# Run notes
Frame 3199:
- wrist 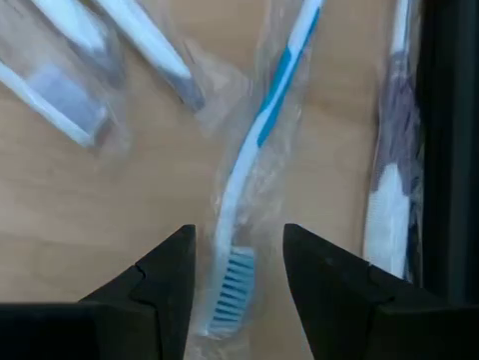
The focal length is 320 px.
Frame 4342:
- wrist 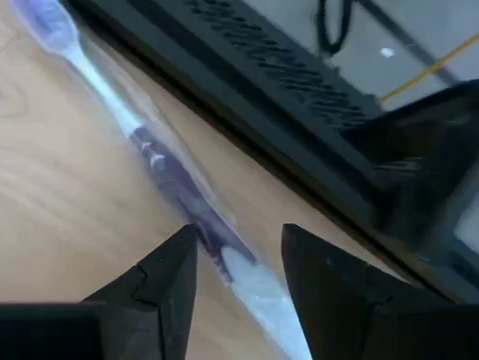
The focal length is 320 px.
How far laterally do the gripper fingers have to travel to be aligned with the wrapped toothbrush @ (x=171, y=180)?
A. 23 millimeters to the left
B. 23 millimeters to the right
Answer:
A. 23 millimeters to the left
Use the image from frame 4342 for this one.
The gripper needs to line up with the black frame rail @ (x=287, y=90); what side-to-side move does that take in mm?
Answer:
19 millimeters to the right.
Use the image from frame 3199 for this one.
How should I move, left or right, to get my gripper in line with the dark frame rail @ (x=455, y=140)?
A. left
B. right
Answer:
B. right
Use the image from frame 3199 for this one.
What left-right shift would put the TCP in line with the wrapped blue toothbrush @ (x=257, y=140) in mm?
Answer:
8 millimeters to the right.
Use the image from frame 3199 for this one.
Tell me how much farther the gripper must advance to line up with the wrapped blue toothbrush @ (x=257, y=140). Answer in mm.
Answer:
22 millimeters.
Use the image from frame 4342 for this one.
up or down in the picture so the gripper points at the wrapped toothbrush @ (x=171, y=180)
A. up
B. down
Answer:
A. up
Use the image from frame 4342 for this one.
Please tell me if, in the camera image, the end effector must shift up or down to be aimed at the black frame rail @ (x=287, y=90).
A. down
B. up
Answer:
B. up
